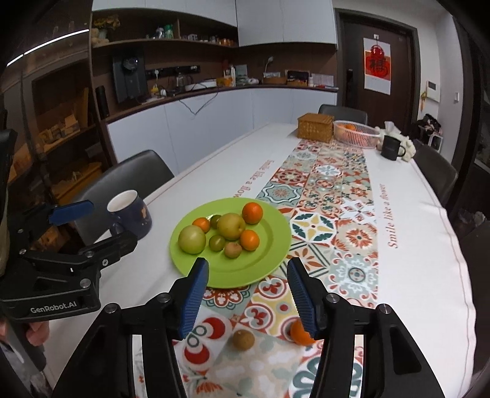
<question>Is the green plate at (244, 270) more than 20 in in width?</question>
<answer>Nope</answer>
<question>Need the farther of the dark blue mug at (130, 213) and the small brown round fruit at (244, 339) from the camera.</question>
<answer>The dark blue mug</answer>
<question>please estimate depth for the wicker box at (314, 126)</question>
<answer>About 75.6 cm</answer>
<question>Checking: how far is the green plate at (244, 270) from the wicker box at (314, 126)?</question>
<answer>About 73.6 cm</answer>
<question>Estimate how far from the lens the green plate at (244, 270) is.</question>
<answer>About 28.0 cm</answer>
